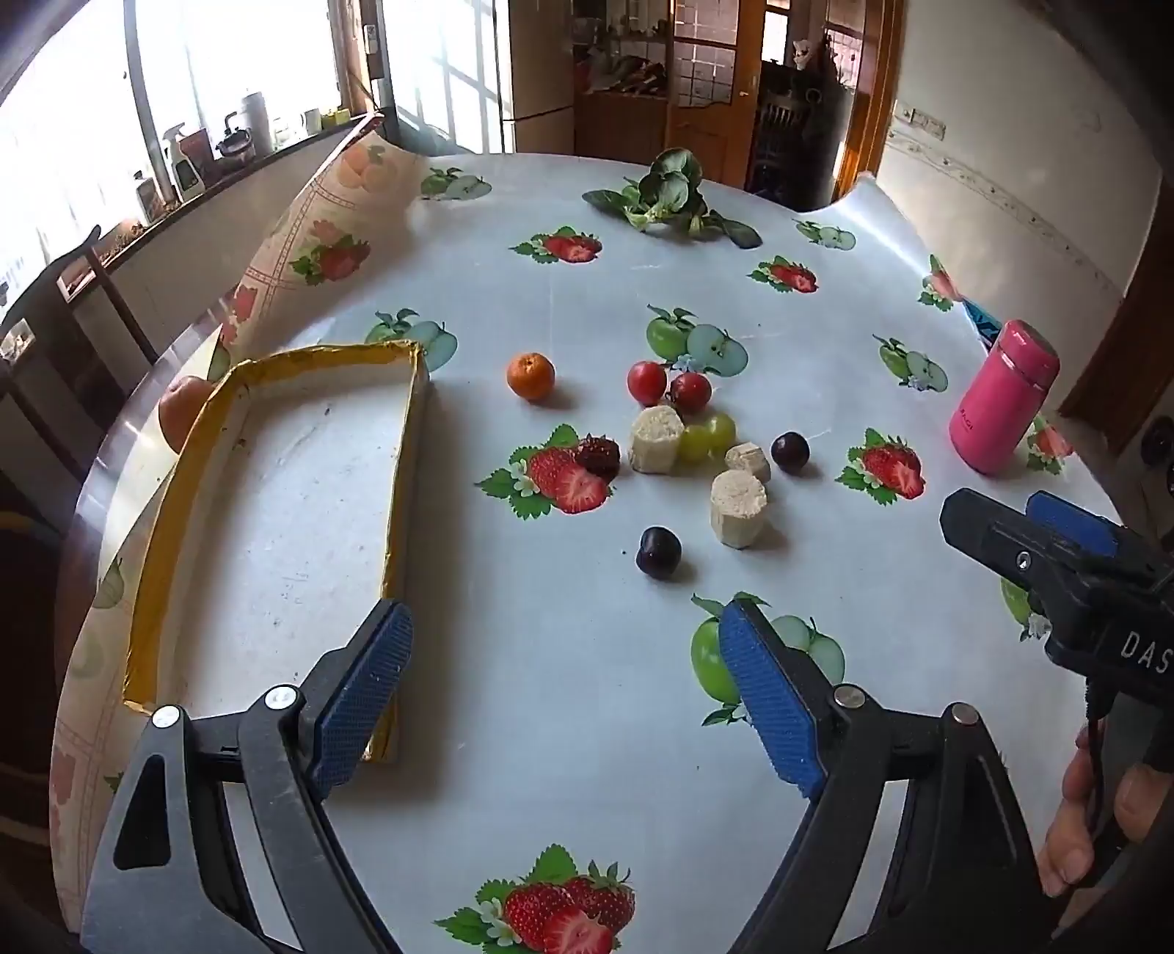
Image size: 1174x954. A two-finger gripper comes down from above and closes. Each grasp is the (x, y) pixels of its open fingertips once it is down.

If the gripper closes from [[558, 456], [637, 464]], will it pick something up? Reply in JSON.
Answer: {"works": false, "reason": "blocked"}

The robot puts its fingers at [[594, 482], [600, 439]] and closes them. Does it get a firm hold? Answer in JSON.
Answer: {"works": true}

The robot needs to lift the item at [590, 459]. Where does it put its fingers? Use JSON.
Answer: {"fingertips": [[597, 498], [606, 427]]}

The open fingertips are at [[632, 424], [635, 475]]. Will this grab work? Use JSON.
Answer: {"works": true}

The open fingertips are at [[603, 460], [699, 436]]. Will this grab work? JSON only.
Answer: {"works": true}

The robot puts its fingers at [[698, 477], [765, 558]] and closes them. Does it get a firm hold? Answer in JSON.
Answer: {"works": true}

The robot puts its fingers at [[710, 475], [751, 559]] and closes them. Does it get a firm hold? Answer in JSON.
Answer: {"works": true}

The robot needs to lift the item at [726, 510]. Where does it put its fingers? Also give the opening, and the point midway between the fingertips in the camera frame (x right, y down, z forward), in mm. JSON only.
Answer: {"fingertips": [[691, 511], [773, 515]], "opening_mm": 54, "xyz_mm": [105, 20, 267]}

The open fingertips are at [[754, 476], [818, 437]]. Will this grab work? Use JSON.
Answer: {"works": false, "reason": "blocked"}

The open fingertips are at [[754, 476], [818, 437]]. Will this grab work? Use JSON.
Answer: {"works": false, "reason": "blocked"}

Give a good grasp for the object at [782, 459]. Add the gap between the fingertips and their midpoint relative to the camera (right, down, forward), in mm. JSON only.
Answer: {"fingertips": [[742, 436], [834, 476]], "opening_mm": 75, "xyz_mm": [161, -18, 296]}

